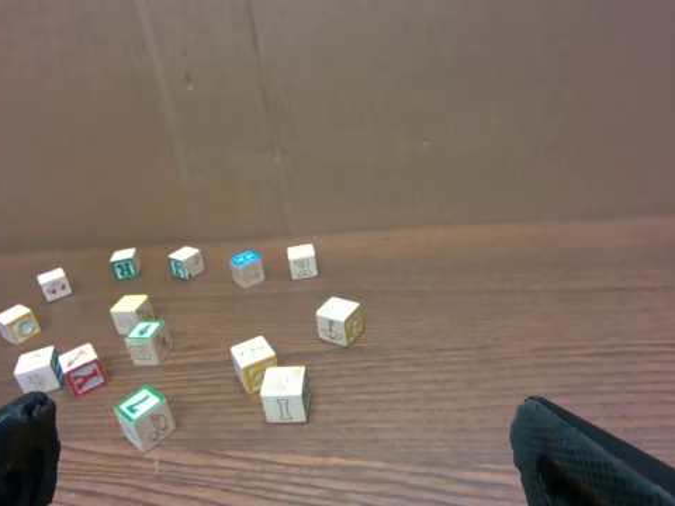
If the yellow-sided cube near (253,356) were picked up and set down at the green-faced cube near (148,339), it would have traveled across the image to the left.
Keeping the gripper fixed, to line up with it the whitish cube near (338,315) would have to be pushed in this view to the left.
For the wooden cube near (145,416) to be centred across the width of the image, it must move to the right.
